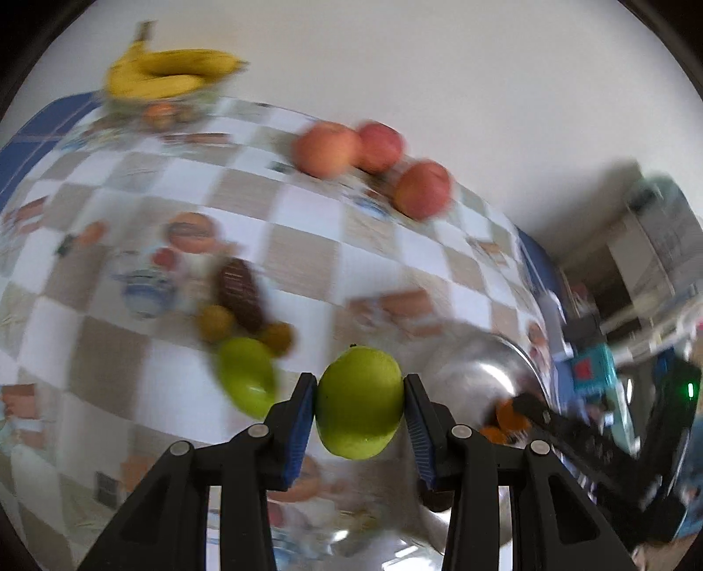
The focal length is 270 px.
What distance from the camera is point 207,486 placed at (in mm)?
60

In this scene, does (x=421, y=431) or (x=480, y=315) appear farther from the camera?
(x=480, y=315)

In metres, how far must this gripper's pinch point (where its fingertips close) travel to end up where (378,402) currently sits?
0.03

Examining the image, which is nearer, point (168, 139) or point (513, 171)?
point (168, 139)

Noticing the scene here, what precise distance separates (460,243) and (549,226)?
1.167ft

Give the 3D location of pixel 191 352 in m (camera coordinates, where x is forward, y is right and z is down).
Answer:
(0.159, -0.113, 0.030)

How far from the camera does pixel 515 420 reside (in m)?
0.17

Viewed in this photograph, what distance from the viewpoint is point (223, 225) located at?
0.668 ft

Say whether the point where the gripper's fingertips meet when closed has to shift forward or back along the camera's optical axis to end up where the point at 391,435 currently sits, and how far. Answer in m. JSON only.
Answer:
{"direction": "back", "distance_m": 0.026}

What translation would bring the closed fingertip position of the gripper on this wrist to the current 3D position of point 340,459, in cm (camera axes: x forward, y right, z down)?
(4.2, -1.1, 7.4)

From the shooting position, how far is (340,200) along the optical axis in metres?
0.27

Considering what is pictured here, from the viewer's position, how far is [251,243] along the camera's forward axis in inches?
8.23

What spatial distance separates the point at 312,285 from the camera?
0.22 metres

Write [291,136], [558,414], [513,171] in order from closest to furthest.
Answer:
[558,414] < [291,136] < [513,171]

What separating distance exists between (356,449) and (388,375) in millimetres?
34

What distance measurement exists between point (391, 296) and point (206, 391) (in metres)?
0.17

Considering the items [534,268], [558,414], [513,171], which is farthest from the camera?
[534,268]

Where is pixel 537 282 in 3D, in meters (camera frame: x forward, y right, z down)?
(0.428, 0.343, -0.051)

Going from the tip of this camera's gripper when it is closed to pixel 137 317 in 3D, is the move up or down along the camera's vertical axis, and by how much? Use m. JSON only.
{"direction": "up", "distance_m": 0.029}

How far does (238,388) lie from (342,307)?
11.2 cm

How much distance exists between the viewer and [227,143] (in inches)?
9.75

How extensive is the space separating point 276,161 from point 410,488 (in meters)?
0.34

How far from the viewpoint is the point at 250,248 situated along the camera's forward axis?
0.680 feet

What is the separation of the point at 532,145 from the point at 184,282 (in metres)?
0.54

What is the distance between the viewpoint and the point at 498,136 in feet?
1.11

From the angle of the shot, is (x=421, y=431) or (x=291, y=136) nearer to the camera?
(x=421, y=431)

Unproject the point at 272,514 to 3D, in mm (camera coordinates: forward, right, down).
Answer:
(134, -56, 136)
